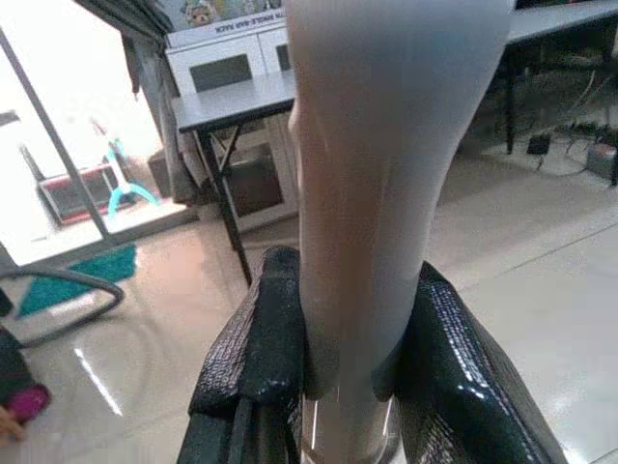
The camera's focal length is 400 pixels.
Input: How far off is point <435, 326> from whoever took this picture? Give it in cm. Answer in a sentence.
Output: It's roughly 6.4 centimetres from the lens.
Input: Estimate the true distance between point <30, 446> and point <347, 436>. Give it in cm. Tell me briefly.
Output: Looks like 119.9 centimetres.
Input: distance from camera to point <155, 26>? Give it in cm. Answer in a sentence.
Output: I'd say 142.7 centimetres.
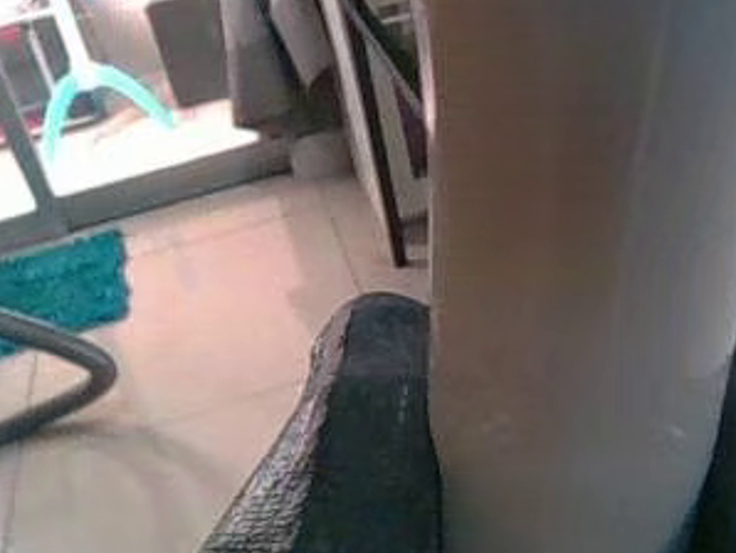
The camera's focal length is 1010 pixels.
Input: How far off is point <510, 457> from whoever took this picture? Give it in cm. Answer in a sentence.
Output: It's roughly 6.4 centimetres from the lens.
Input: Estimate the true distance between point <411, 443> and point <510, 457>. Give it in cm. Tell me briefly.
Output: Looks like 0.7 centimetres.
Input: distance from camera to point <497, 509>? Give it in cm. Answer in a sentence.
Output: I'd say 6.6 centimetres.
